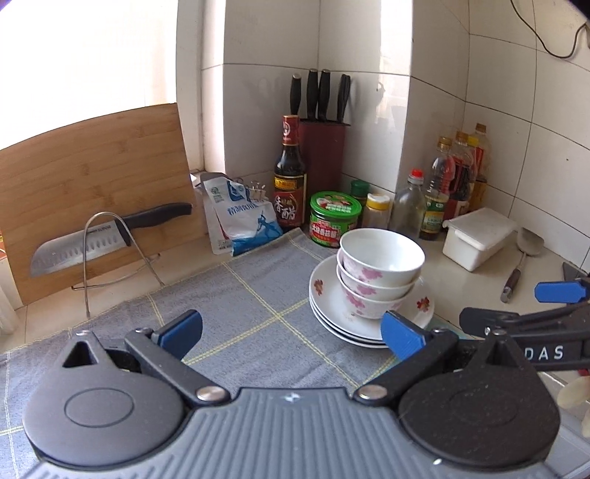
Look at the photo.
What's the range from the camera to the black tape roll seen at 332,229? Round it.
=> not found
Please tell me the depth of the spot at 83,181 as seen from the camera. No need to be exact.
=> 324 mm
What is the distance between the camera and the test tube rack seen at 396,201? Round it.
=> not in view
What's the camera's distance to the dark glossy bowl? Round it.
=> not found
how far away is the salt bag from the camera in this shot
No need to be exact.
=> 504 mm
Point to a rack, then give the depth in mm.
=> 96,243, 340 mm
